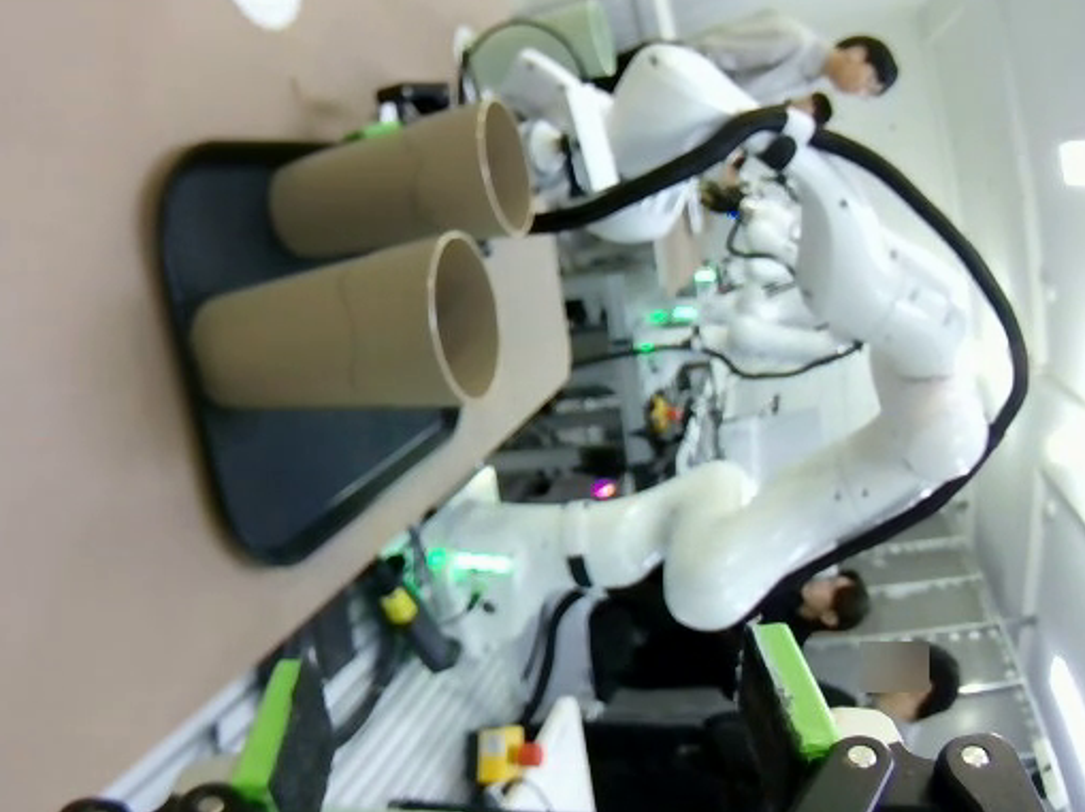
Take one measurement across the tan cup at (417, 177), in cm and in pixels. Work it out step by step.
Physical span: about 17.0 cm
Opposite edges: (270, 194), (524, 165)
Span in the image = sqrt((524 - 270)^2 + (194 - 165)^2) = 256 px
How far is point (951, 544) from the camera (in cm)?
442.1
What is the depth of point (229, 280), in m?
0.453
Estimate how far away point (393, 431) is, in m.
0.624
